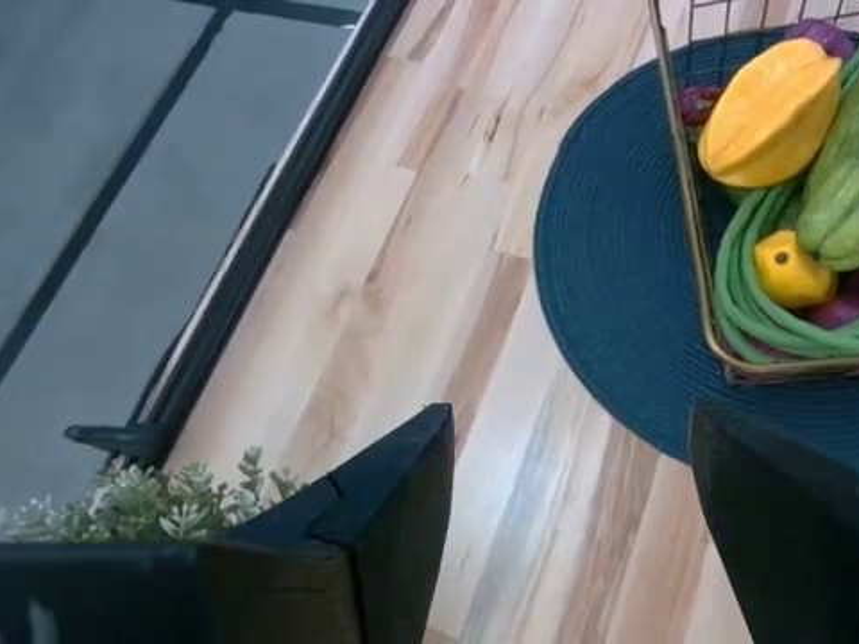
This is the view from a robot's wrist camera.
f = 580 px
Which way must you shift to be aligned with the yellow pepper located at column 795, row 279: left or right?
right

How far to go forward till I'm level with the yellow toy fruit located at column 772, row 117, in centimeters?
27.0

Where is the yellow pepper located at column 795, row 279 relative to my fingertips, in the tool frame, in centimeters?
14.8 right, 3.2 down, 22.5 forward

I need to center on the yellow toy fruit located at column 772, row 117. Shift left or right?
right

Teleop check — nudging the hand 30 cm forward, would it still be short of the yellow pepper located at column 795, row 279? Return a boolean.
false

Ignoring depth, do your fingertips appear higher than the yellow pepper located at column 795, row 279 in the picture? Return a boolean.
false

